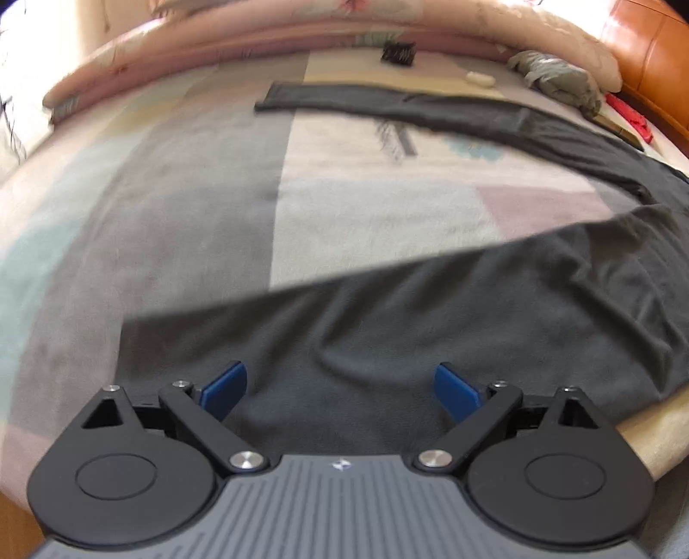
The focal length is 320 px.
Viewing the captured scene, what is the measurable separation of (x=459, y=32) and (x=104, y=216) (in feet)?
2.80

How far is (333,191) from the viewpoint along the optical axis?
10.08 inches

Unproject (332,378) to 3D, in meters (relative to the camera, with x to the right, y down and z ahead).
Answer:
(-0.005, 0.046, 0.162)

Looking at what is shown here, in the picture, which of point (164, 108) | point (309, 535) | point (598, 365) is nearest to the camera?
point (309, 535)

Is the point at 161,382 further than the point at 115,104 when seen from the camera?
No

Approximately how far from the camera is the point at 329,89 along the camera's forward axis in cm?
40.9

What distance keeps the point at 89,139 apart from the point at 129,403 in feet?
2.15

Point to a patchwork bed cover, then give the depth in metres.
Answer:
(172, 206), 0.260 metres

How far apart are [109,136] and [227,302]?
500 millimetres

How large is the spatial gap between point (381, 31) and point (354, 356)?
2.637 ft

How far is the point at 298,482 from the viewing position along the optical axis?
0.166 ft

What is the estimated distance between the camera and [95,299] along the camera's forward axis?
20.0cm

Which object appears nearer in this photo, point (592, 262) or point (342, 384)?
point (342, 384)

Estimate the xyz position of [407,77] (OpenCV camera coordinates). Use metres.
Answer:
(0.118, -0.381, 0.477)

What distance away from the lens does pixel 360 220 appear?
0.23 metres

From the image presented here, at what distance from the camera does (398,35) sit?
0.61m

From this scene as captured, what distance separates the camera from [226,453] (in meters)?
0.06

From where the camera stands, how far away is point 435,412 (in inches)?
5.83
